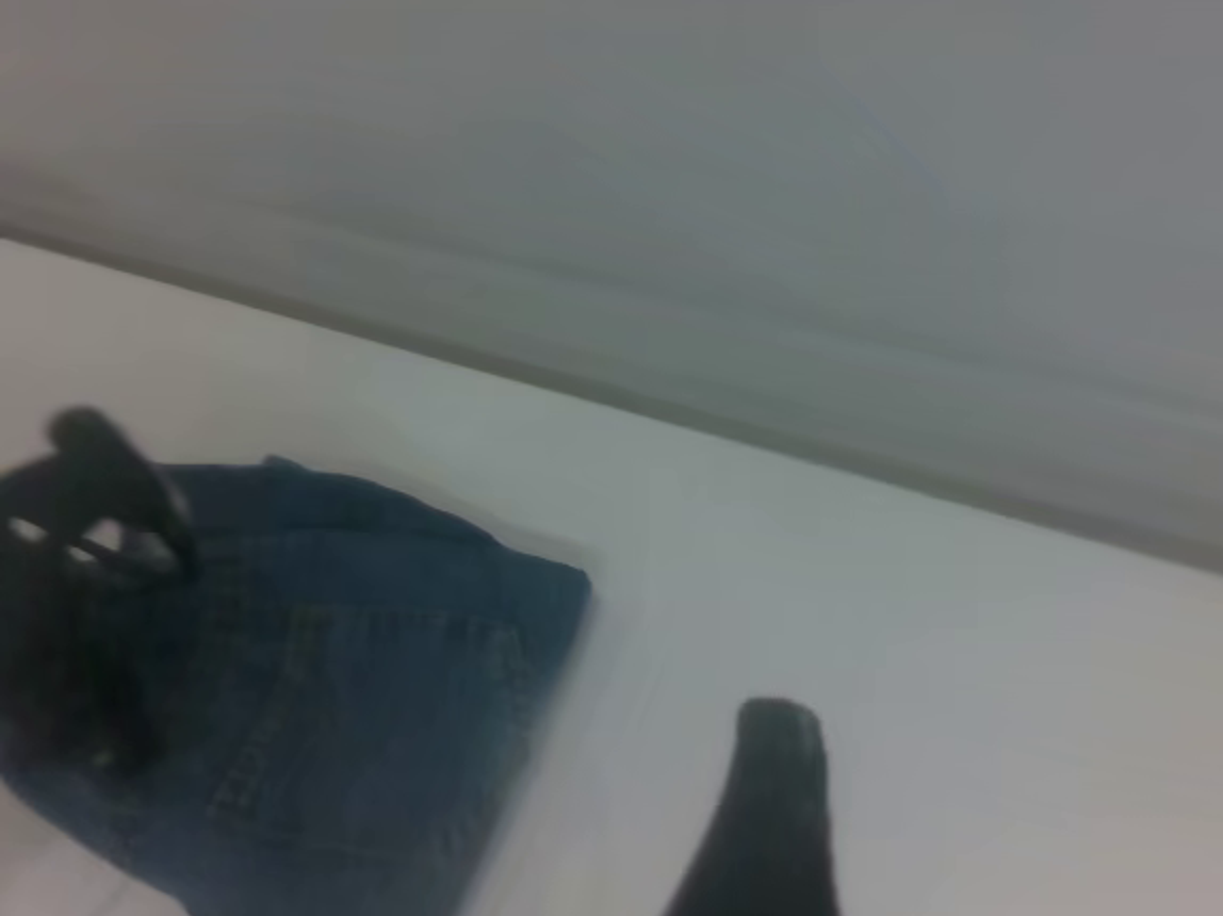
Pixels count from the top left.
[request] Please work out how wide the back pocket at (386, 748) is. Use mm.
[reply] 128
